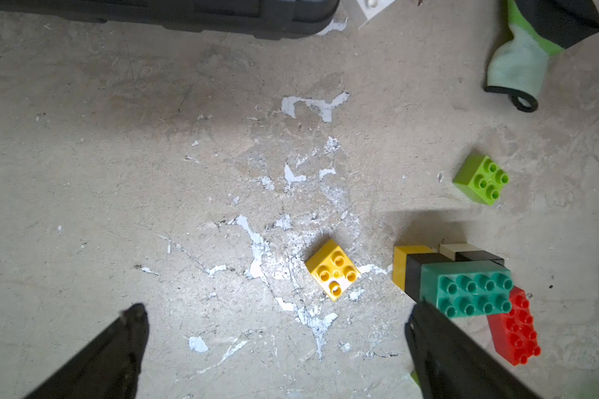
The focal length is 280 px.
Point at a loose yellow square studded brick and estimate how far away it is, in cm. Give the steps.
Location: (333, 269)
Opposite edges: (317, 281), (348, 257)
Apparent size = √((348 - 317)² + (281 - 257)²) = 39 px
Real size ≈ 3.1 cm
Distance from the camera = focal length · real size / apparent size = 280 · 3.1 / 39 = 22.3 cm
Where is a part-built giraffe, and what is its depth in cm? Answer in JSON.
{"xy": [465, 293], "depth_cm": 20.7}
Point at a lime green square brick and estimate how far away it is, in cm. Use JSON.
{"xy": [480, 179], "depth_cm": 24.4}
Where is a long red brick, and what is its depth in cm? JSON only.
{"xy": [515, 331], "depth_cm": 26.2}
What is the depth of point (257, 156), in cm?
23.1
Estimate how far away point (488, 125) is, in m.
0.270
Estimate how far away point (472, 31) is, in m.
0.262
